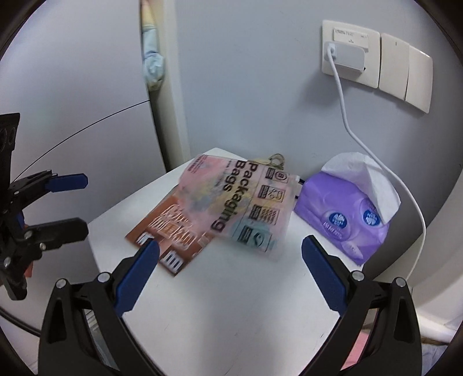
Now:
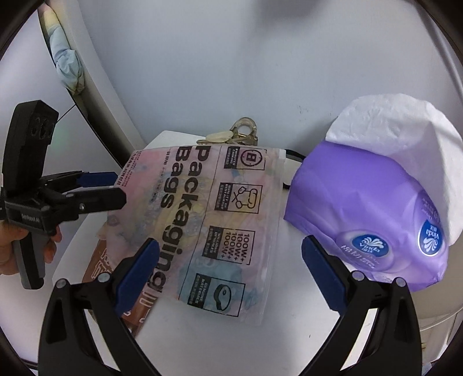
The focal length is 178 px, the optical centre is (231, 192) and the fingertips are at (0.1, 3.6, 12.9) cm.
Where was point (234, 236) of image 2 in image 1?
[267, 211]
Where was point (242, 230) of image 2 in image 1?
[272, 209]
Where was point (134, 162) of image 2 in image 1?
[201, 161]
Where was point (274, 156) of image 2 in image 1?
[293, 178]
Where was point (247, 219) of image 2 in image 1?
[275, 204]
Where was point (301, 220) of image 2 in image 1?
[304, 209]
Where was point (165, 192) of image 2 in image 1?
[226, 183]
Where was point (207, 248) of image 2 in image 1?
[251, 214]
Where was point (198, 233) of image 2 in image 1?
[246, 207]
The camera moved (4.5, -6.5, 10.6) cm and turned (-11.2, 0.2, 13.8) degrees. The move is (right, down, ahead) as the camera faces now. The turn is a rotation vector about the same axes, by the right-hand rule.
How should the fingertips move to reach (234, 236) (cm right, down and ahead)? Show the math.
Match in image 1: (267, 211)
Lens distortion: small
Without the rotation = (267, 211) rotated by (11.2, -0.2, -13.8) degrees = (266, 167)
Shift in y = 167 - 236 = -69 px
Pixels from centre = 167 - 192 = -25 px
Depth = (focal length · move down - pixels from centre · move ahead) / shift = (178 · (-6.5) - (-25) · 10.6) / (-69) = (-1157 - (-265)) / (-69) = -892 / (-69) = 12.9 cm
Right of the camera = (x - centre x) · depth / focal length = (234 - 231) · 12.9 / 178 = 0.2 cm
Down from the camera = (y - centre y) · depth / focal length = (236 - 192) · 12.9 / 178 = 3.2 cm
Offset = (right, down, depth) - fingertips = (0.2, 3.2, 12.9) - (0.1, 3.6, 12.9) = (0.1, -0.4, 0.0) cm
If I closed now, would that point be between the fingertips? yes
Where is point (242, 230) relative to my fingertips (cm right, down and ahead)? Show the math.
Match in image 1: (272, 209)
Lens distortion: small
Without the rotation = (272, 209) rotated by (11.2, -0.2, -13.8) degrees = (270, 164)
Shift in y = 164 - 230 = -66 px
Pixels from centre = 164 - 192 = -28 px
Depth = (focal length · move down - pixels from centre · move ahead) / shift = (178 · (-6.5) - (-28) · 10.6) / (-66) = (-1157 - (-296.8)) / (-66) = -860.2 / (-66) = 13.0 cm
Right of the camera = (x - centre x) · depth / focal length = (242 - 231) · 13.0 / 178 = 0.8 cm
Down from the camera = (y - centre y) · depth / focal length = (230 - 192) · 13.0 / 178 = 2.8 cm
Offset = (right, down, depth) - fingertips = (0.8, 2.8, 13.0) - (0.1, 3.6, 12.9) = (0.7, -0.8, 0.1) cm
If I closed now, would that point be between the fingertips? yes
